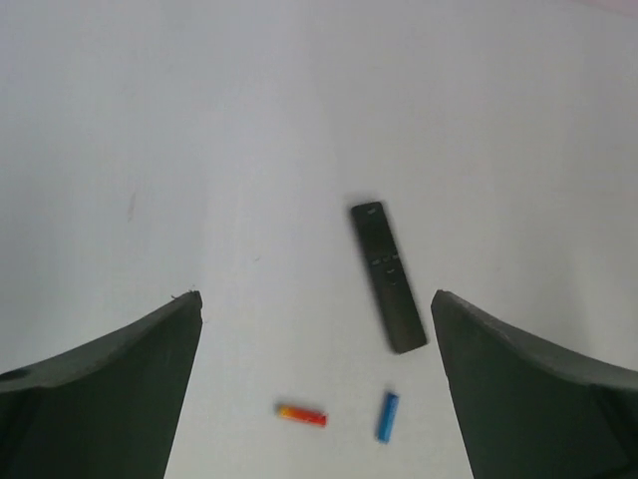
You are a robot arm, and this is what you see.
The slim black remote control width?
3.4 cm
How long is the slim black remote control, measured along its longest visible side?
14.6 cm
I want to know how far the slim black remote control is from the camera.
37.3 cm
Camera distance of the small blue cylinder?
35.6 cm
